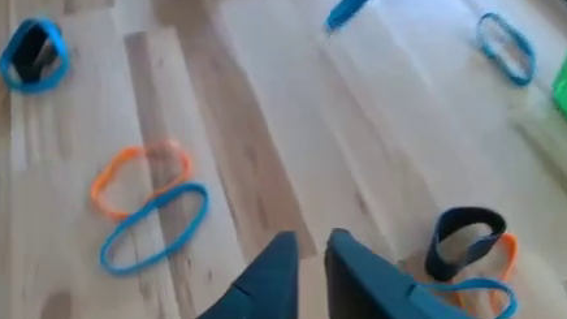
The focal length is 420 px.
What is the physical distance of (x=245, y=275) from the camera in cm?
7.5

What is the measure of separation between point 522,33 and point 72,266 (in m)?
0.404

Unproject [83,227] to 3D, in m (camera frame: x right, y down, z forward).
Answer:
(-0.124, 0.042, 0.257)

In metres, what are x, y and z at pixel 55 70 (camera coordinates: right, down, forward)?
(-0.175, -0.068, 0.322)

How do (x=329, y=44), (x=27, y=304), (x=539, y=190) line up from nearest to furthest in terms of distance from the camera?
(x=27, y=304), (x=539, y=190), (x=329, y=44)

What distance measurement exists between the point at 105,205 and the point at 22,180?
0.199 feet

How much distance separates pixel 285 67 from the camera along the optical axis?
343mm

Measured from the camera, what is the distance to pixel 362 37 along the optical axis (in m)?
0.367

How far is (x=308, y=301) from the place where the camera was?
9.46 inches

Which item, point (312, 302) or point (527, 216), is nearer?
point (312, 302)

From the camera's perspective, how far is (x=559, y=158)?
30.7 centimetres

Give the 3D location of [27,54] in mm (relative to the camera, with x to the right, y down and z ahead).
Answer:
(-194, -80, 316)

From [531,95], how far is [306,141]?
0.189m

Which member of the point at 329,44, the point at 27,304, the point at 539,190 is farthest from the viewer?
the point at 329,44

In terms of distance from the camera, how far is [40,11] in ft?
1.199

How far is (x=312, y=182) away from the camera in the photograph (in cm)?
28.5

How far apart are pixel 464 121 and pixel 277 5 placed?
0.190 meters

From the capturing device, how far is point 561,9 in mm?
402

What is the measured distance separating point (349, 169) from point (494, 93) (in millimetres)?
145

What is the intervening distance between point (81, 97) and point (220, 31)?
0.409ft

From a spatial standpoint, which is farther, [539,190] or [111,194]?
[539,190]

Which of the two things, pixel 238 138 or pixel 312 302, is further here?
pixel 238 138

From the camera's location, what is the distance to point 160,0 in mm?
380
